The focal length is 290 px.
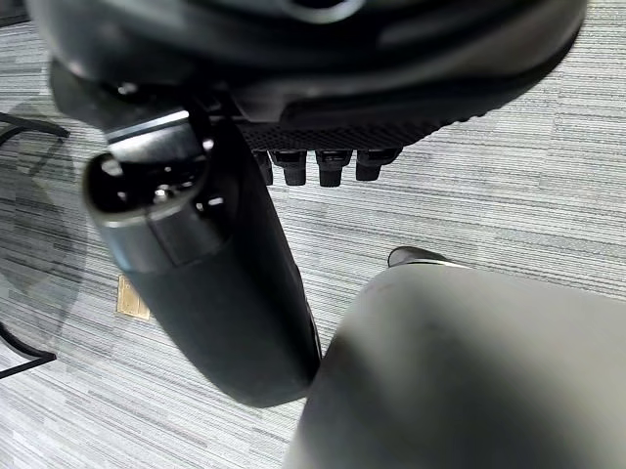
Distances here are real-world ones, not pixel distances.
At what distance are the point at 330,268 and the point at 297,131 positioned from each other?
565 millimetres

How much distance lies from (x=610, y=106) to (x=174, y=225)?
0.682m

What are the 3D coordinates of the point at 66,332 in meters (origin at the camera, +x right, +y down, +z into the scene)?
(-0.741, 0.269, 0.890)

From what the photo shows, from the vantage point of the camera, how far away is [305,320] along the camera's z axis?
75 millimetres

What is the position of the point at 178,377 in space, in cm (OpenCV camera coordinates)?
(-34.5, 34.8, 76.7)

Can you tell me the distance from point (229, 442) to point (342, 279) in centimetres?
50.5

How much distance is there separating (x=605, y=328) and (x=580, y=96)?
595 mm

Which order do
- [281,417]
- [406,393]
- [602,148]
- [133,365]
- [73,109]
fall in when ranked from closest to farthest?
1. [73,109]
2. [406,393]
3. [602,148]
4. [281,417]
5. [133,365]

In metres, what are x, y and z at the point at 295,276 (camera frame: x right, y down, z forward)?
(-0.004, 0.008, 0.071)

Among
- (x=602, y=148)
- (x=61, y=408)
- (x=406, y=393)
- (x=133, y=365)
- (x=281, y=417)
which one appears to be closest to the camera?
(x=406, y=393)

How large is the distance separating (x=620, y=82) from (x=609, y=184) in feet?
0.527

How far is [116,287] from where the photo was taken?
81.8 centimetres

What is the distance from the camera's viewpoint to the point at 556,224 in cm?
49.5

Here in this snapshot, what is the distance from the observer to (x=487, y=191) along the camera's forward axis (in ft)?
1.725

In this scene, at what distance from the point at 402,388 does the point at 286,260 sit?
8.8 centimetres

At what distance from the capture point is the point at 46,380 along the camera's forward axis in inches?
36.71

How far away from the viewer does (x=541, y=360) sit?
68mm

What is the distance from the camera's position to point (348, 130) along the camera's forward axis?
76 mm

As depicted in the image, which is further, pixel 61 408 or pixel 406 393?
pixel 61 408

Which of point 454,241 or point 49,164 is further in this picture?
point 49,164

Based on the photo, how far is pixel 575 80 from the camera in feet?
1.557

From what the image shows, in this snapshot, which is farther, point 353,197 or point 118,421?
point 118,421

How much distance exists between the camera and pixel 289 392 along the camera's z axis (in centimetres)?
8.0
